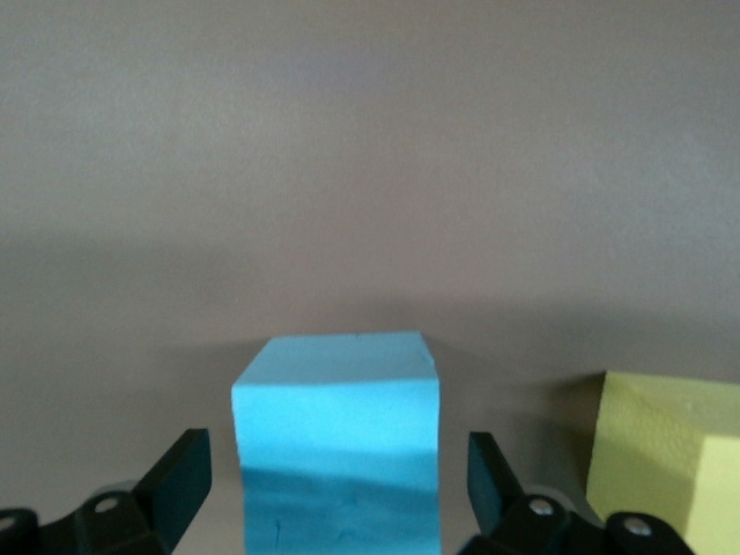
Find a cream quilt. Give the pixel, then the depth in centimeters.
I don't see a cream quilt.
What's the depth of the yellow cube in this frame? Use a full sentence.
The yellow cube has a depth from the camera of 15.0 cm.
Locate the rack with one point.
I don't see the rack anywhere in the frame.
How much distance separates the camera from the point at (689, 104)? Tell me briefly.
The point at (689, 104) is at a depth of 17.8 cm.
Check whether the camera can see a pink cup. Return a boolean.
False
What distance separates the point at (170, 147) from the camera? Use a full sentence.
The distance from the camera to the point at (170, 147) is 17.8 cm.
